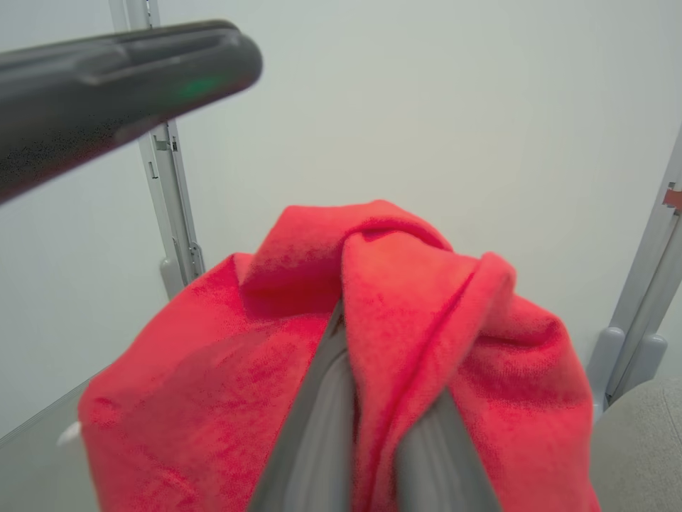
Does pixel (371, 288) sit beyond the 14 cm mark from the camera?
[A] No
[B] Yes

[A] No

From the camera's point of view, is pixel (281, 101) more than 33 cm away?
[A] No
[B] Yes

[B] Yes

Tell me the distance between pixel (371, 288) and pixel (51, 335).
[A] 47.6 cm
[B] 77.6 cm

[B] 77.6 cm

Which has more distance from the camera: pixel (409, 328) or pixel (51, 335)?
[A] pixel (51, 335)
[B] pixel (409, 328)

[A] pixel (51, 335)

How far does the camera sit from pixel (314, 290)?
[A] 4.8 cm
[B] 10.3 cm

[B] 10.3 cm

